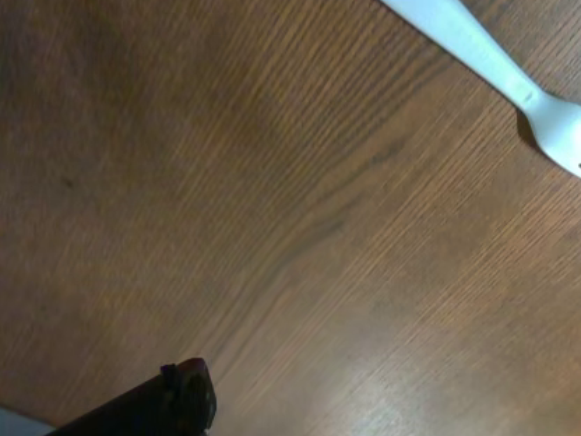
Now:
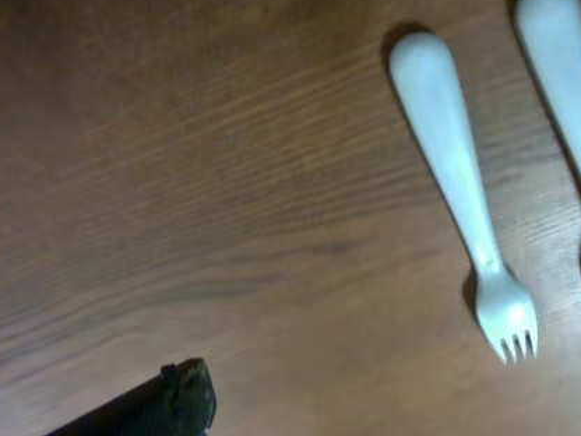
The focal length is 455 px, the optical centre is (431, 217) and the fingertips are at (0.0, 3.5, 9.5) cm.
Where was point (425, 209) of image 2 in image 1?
[444, 76]
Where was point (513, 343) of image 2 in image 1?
out of view
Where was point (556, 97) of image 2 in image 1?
out of view
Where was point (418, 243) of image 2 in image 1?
[456, 111]
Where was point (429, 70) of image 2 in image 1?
out of view
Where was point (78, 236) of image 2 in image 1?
[215, 230]
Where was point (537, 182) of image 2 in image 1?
out of view
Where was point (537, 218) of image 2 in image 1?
[556, 30]
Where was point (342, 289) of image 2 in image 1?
[416, 183]
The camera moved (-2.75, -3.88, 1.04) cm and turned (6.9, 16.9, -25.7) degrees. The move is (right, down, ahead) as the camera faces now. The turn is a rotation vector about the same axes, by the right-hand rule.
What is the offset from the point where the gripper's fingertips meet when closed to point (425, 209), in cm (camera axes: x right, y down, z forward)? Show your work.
Match in image 1: (444, 76)
Lens distortion: small
Without the rotation = (444, 76) rotated by (-6.9, -16.9, 25.7) degrees = (361, 121)
Parallax in y = 121 - 209 = -88 px
Pixels from centre = 121 - 217 = -96 px
Depth = (focal length × move down - pixels from centre × move ahead) / parallax = (455 × (-3.88) - (-96) × 1.04) / (-88) = (-1765.4 - (-99.84)) / (-88) = -1665.56 / (-88) = 18.9 cm
Right of the camera = (x - centre x) × depth / focal length = (425 - 431) × 18.9 / 455 = -0.2 cm
Down from the camera = (y - centre y) × depth / focal length = (209 - 217) × 18.9 / 455 = -0.3 cm
Offset = (right, down, depth) - fingertips = (-0.2, -0.3, 18.9) - (0.0, 3.5, 9.5) = (-0.2, -3.8, 9.4) cm
If I closed now, would that point be between the fingertips? no
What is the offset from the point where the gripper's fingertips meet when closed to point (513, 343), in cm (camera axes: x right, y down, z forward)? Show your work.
Match in image 1: out of view, so can't triangulate
Depth ≈ 21.6 cm
Right of the camera = (x - centre x) × depth / focal length = (513 - 431) × 21.6 / 455 = 3.9 cm
Down from the camera = (y - centre y) × depth / focal length = (343 - 217) × 21.6 / 455 = 6.0 cm
Offset = (right, down, depth) - fingertips = (3.9, 6.0, 21.6) - (0.0, 3.5, 9.5) = (3.9, 2.5, 12.1) cm
If I closed now, would that point be between the fingertips? no
